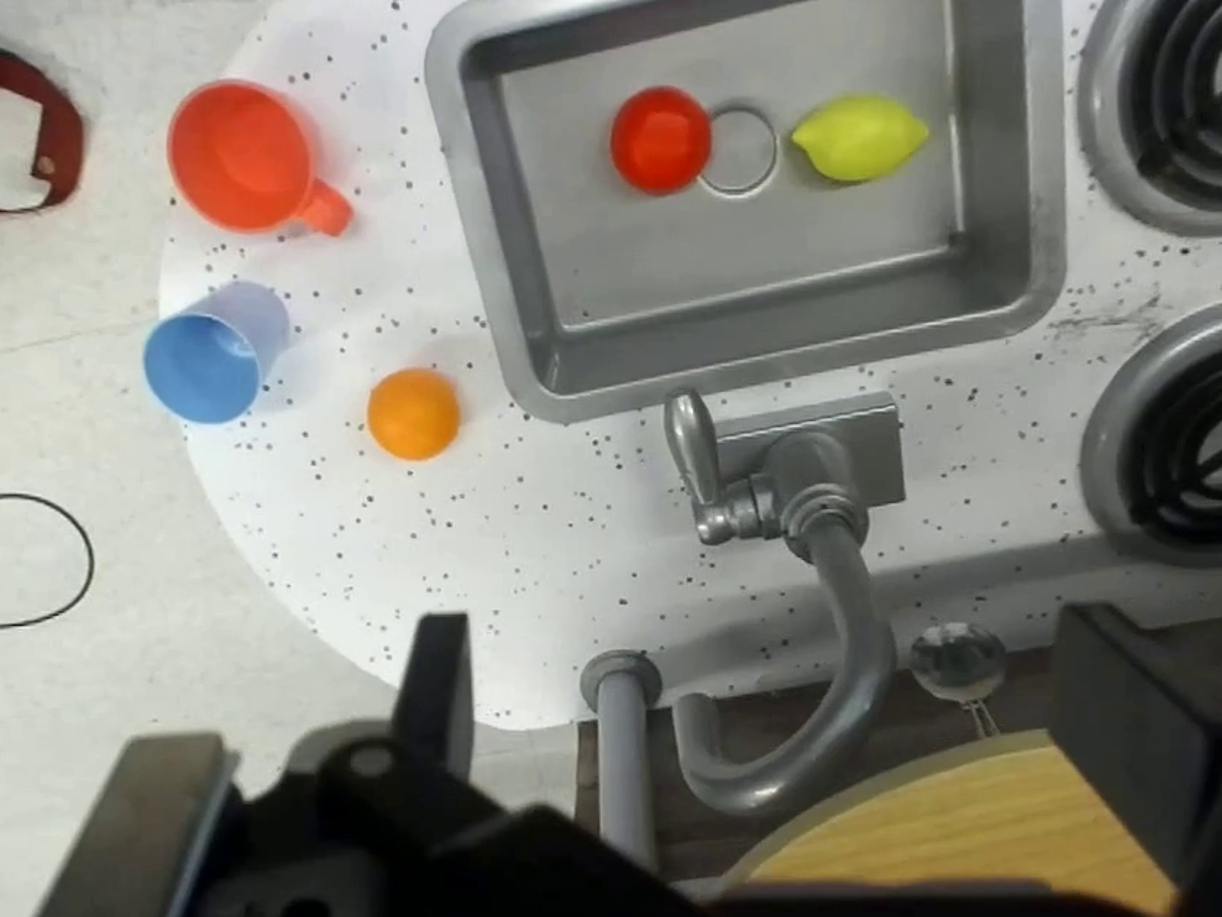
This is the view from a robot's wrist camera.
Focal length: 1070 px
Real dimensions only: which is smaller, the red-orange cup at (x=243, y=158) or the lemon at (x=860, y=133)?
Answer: lemon
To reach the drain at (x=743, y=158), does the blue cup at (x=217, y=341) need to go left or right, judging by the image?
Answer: right
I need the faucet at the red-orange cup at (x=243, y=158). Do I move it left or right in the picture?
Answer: left
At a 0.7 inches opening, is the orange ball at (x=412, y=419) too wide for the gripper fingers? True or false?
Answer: true
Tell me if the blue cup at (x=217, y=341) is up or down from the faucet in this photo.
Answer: up
